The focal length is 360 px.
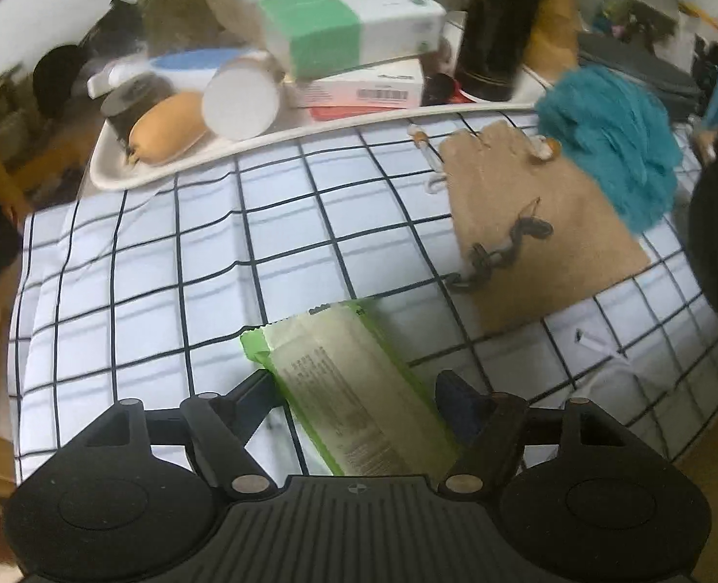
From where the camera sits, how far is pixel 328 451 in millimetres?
125

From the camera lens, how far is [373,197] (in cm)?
22.0

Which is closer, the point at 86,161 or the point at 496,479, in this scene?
the point at 496,479

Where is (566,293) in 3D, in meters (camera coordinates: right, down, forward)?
(0.101, 0.001, 0.155)

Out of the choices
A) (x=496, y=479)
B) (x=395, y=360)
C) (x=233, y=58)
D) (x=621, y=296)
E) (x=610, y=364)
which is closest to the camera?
(x=496, y=479)

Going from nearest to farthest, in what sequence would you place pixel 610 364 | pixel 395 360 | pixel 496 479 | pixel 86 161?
pixel 496 479 → pixel 395 360 → pixel 610 364 → pixel 86 161

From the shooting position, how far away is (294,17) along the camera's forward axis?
0.20 m

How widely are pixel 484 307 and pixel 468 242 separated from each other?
39 mm

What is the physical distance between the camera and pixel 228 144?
0.23m

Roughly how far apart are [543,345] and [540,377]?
18mm

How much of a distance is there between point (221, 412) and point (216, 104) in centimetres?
19.9

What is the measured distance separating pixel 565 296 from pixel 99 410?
246 millimetres

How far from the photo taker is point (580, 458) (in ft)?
0.20

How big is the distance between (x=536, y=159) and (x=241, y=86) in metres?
0.19

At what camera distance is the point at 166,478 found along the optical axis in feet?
0.18

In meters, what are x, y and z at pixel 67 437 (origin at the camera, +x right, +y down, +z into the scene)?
(-0.160, 0.080, 0.136)

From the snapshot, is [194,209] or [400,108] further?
[400,108]

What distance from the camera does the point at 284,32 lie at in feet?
0.65

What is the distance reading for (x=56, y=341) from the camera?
16.3 centimetres

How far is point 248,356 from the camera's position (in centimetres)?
15.9

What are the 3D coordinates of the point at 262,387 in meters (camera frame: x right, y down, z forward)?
(-0.036, 0.036, 0.127)

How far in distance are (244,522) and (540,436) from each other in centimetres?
7.8

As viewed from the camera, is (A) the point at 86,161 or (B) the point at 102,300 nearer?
(B) the point at 102,300
